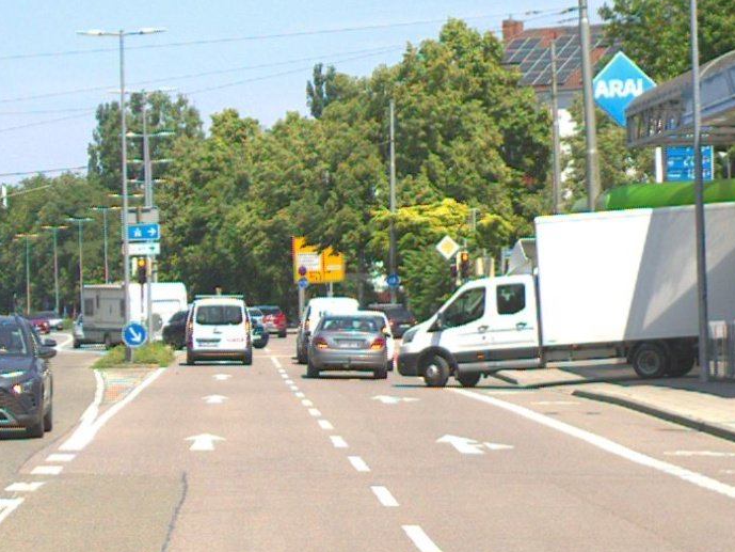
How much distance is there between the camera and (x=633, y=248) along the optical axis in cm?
7270

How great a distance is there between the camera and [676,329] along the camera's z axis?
7235 cm

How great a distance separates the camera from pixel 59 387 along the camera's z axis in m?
43.4

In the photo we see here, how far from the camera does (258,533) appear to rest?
81.3ft

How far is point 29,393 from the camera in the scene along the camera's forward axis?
43053mm

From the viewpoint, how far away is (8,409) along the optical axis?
4309 centimetres

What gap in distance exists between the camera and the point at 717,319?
7211 cm
